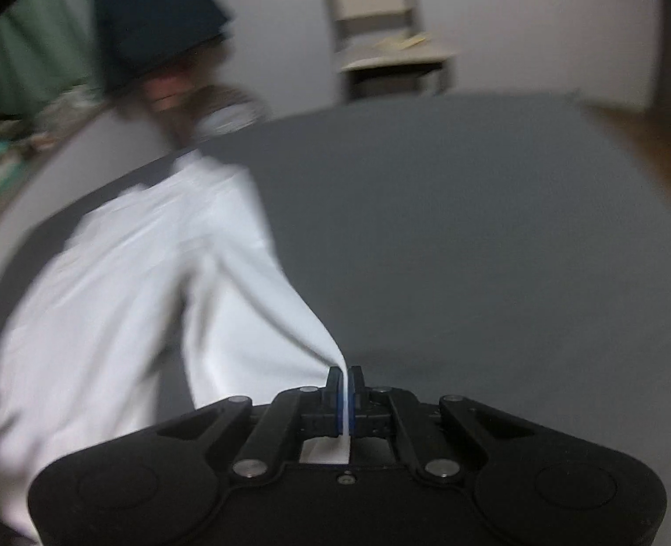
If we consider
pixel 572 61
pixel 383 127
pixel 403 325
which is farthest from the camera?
pixel 572 61

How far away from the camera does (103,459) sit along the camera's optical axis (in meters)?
0.047

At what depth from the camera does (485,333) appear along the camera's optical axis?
21.8 centimetres

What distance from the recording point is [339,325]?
249 millimetres

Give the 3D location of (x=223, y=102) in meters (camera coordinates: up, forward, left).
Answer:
(0.847, 1.398, 0.554)

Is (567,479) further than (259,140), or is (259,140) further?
(259,140)

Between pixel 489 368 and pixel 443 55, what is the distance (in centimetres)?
116.4

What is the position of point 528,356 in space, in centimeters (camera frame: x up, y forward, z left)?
(-5.7, 19.8, -13.6)

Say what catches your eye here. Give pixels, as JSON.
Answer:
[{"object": "shirt", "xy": [134, 273]}]

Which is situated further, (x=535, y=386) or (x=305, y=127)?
(x=305, y=127)

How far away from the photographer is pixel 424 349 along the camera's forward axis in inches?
8.72

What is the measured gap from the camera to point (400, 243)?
29.4 centimetres

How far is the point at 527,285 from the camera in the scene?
0.236 metres

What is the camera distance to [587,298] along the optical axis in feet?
0.699

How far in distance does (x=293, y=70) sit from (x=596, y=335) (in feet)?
5.177

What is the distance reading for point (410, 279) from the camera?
0.265 metres

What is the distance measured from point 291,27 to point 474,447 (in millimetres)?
1622

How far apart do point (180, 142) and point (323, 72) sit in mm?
787
